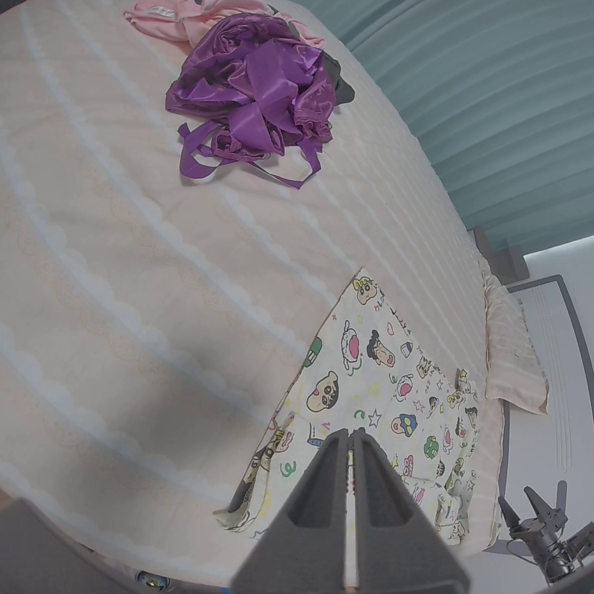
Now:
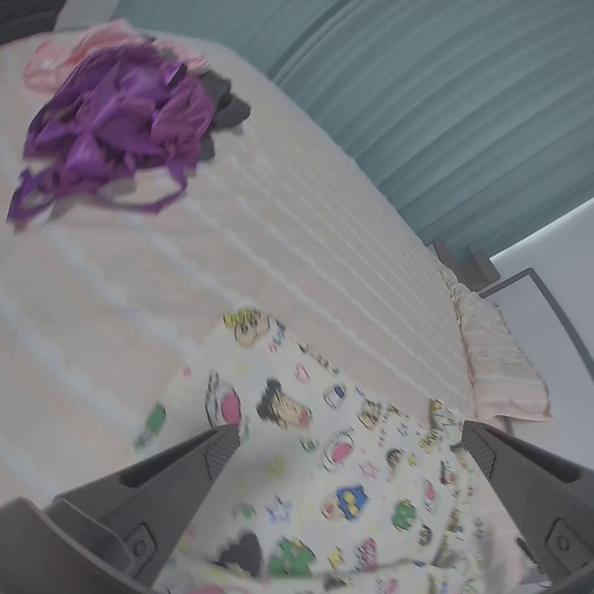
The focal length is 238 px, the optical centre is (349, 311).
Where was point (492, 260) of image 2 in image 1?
[526, 258]
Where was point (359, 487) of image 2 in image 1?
[413, 415]
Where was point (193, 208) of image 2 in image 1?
[321, 186]
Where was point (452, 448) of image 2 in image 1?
[466, 410]
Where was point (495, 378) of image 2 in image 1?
[507, 366]
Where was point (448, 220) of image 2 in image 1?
[493, 212]
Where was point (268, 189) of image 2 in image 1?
[365, 173]
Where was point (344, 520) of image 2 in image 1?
[402, 437]
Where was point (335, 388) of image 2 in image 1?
[407, 343]
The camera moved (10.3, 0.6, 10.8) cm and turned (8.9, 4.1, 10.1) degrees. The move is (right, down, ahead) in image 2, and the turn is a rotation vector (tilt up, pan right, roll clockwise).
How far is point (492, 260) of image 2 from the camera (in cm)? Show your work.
Match in image 1: (526, 258)
Lens distortion: too large to triangulate
Depth ≈ 152.9 cm
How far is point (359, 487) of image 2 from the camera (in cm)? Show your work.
Match in image 1: (413, 415)
Lens distortion: too large to triangulate
Depth ≈ 24.0 cm
